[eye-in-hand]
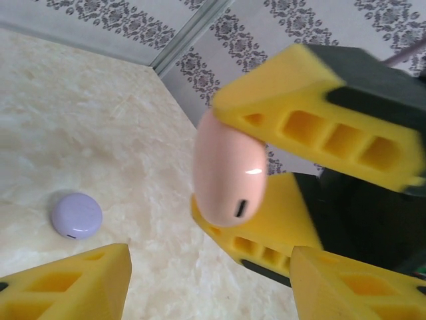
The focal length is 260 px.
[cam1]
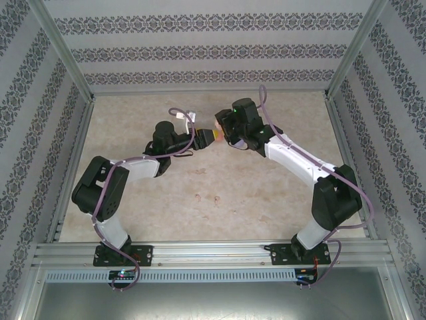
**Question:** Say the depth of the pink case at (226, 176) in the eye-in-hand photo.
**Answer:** The depth at the pink case at (226, 176) in the eye-in-hand photo is 8.4 cm.

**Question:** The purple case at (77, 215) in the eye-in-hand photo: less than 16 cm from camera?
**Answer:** No

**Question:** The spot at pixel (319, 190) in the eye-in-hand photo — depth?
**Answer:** The distance from the camera to the spot at pixel (319, 190) in the eye-in-hand photo comes out to 15.3 cm.

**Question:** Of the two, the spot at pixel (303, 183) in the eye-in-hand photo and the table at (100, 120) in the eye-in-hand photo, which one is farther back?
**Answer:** Between the spot at pixel (303, 183) in the eye-in-hand photo and the table at (100, 120) in the eye-in-hand photo, the more distant from the lens is the table at (100, 120) in the eye-in-hand photo.

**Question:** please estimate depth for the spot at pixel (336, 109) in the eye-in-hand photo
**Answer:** In camera coordinates, the spot at pixel (336, 109) in the eye-in-hand photo has a depth of 7.1 cm.

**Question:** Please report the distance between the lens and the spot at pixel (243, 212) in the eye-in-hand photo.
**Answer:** The camera is separated from the spot at pixel (243, 212) in the eye-in-hand photo by 9.1 cm.

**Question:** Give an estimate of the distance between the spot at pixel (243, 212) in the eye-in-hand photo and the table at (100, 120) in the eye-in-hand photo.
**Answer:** The direct distance between the spot at pixel (243, 212) in the eye-in-hand photo and the table at (100, 120) in the eye-in-hand photo works out to 37.0 cm.

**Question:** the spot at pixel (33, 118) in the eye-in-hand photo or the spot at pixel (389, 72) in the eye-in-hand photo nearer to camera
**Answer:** Comparing the spot at pixel (33, 118) in the eye-in-hand photo and the spot at pixel (389, 72) in the eye-in-hand photo, the smaller distance from the camera belongs to the spot at pixel (389, 72) in the eye-in-hand photo.

